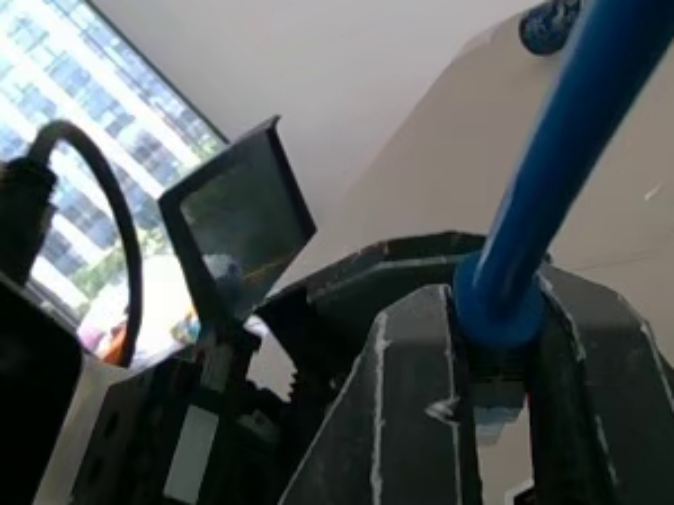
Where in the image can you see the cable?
(641, 7)

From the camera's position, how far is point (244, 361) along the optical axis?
20.0 cm

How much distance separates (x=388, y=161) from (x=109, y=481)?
1.917 feet

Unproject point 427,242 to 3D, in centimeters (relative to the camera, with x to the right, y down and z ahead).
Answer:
(1.7, -0.2, 16.5)

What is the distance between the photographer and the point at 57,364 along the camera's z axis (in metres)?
0.179

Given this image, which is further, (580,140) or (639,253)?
(639,253)

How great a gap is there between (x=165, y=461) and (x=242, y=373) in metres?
0.028

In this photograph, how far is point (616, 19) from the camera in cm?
5.4

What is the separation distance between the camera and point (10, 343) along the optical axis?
17.3cm

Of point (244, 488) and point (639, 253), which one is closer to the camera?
point (244, 488)

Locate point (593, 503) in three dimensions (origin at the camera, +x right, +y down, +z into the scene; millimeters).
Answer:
(19, 18, 65)

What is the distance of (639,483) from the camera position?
0.207ft

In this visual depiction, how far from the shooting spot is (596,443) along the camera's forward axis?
68 millimetres

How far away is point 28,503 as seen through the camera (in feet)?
0.566

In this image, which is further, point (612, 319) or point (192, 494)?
point (192, 494)

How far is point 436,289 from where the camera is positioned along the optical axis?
3.50 inches

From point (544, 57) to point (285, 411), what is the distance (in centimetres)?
53.8
